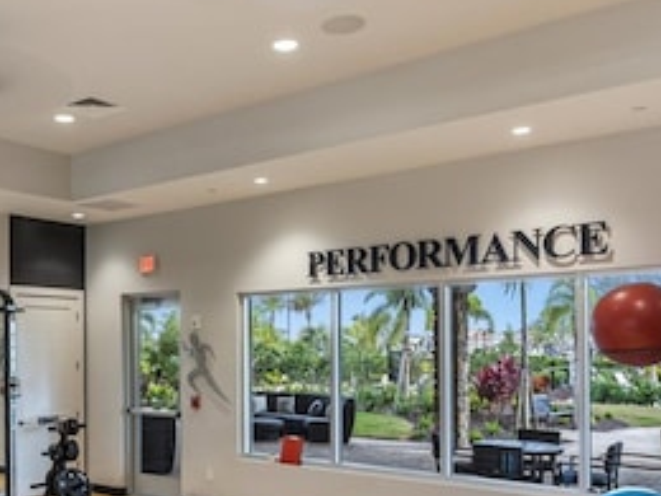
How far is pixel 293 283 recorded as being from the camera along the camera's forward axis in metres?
7.27

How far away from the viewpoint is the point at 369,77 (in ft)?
19.1

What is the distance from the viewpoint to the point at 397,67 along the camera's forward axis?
5.69 metres

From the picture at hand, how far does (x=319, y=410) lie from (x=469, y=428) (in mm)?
1429

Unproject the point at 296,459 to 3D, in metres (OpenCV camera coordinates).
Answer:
(-0.34, 1.99, 7.10)

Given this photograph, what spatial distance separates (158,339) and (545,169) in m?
4.32

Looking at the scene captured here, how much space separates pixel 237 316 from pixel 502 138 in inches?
119

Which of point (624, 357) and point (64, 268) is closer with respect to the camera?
point (624, 357)

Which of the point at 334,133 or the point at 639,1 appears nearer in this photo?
the point at 639,1

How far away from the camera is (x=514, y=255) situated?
246 inches

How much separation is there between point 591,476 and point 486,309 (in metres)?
1.47

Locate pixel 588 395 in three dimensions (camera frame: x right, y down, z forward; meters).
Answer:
(1.83, 1.11, 5.95)

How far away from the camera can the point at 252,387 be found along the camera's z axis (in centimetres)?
756

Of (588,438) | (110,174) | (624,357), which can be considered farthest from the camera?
(110,174)

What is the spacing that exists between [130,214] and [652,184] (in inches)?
195

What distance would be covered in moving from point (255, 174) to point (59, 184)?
7.00 ft

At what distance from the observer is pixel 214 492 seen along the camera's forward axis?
24.7 feet

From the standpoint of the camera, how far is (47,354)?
806 centimetres

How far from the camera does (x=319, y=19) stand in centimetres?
484

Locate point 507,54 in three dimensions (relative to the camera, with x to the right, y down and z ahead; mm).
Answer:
(1040, -1167, 5260)

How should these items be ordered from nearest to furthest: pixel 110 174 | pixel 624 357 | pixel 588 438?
pixel 624 357
pixel 588 438
pixel 110 174

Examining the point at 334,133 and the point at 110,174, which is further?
the point at 110,174

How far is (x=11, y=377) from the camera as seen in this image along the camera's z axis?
6436 mm
